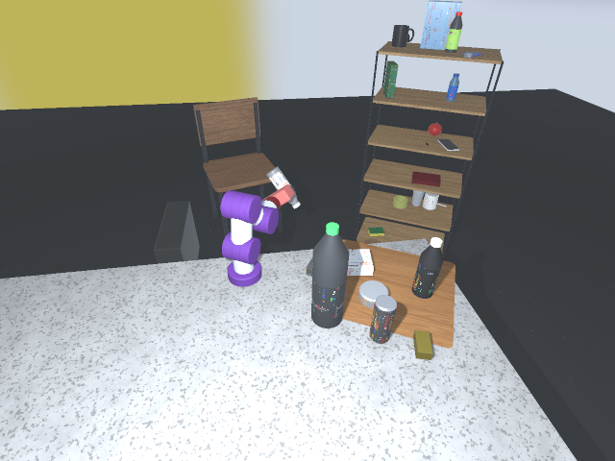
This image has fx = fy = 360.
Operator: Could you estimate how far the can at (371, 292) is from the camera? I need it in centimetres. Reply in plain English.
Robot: The image puts the can at (371, 292) at a depth of 103.7 cm.
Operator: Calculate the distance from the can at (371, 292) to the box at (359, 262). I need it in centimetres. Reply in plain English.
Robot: The direct distance between the can at (371, 292) and the box at (359, 262) works out to 12.9 cm.
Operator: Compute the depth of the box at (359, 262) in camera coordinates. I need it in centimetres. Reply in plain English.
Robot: From where the picture was taken, the box at (359, 262) is about 113.9 cm away.
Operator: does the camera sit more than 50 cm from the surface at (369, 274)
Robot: Yes
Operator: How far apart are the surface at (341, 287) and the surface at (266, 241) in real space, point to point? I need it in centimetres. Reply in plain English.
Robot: In the real scene, the surface at (341, 287) and the surface at (266, 241) are separated by 167.4 cm, point to point.
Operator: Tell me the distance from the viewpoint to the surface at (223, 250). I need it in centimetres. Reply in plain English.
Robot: The distance from the camera to the surface at (223, 250) is 104.5 cm.
